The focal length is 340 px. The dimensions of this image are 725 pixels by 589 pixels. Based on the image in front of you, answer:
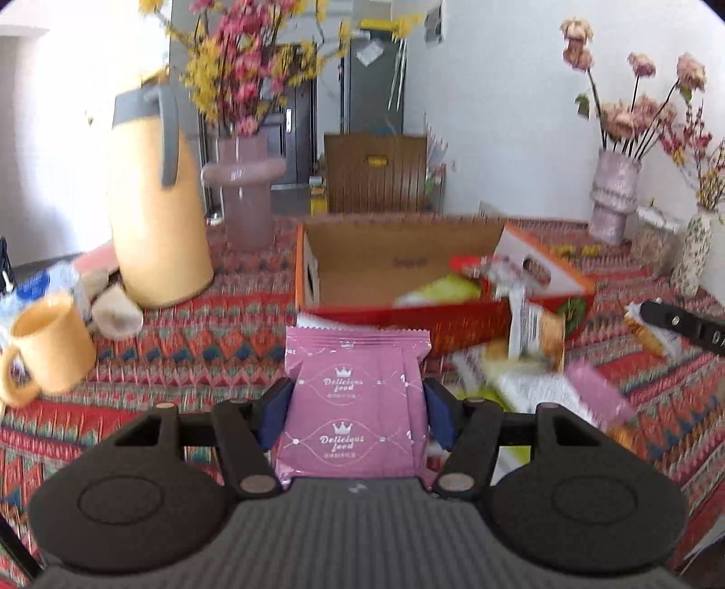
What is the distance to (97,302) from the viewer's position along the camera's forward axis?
34.0 cm

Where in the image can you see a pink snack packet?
[356,390]

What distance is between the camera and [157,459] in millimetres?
60

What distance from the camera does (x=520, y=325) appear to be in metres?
0.282

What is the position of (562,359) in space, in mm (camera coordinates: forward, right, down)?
(283, 197, 56)

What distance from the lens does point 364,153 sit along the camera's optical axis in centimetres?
121.7

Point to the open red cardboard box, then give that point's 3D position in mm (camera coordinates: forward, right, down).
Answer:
(453,320), at (299, 86, 16)

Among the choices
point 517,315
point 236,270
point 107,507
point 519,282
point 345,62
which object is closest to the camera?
point 107,507

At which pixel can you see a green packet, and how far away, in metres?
[442,290], 0.408 metres

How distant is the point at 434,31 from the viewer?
178.1cm

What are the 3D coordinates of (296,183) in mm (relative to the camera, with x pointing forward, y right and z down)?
(4402, -861, -1631)

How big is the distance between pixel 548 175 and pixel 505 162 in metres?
0.335

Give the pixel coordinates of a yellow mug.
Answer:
(45,347)

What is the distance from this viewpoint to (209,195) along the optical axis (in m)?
3.248

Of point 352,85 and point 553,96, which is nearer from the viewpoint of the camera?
point 553,96

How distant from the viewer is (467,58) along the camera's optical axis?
4.923ft

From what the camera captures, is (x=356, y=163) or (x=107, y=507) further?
(x=356, y=163)

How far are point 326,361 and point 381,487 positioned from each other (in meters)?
0.085

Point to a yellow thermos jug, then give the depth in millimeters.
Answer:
(157, 213), 352 millimeters

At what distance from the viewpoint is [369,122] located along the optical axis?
112.17 inches

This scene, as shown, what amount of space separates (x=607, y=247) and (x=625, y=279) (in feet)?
0.663

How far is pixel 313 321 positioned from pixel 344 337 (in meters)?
0.109
